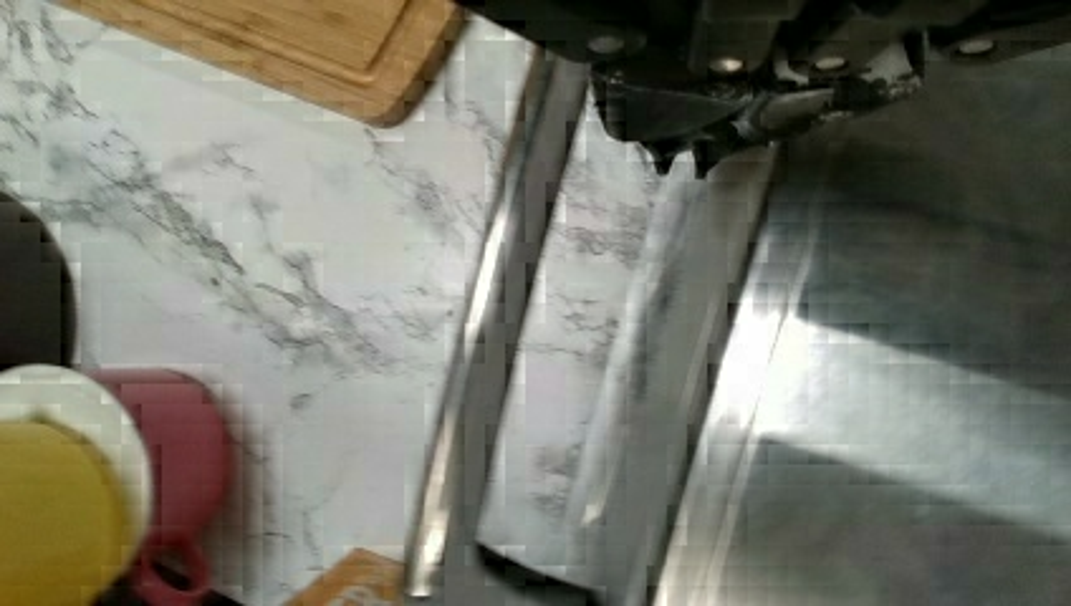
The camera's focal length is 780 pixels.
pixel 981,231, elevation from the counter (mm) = 215
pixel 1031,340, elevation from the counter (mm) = 215
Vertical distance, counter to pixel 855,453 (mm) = 213
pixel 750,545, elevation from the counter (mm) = 211
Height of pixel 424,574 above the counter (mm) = 220
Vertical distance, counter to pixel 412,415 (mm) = 0
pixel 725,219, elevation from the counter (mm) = 208
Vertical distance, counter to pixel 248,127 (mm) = 0
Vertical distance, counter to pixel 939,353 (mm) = 214
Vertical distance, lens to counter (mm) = 403
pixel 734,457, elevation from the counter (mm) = 212
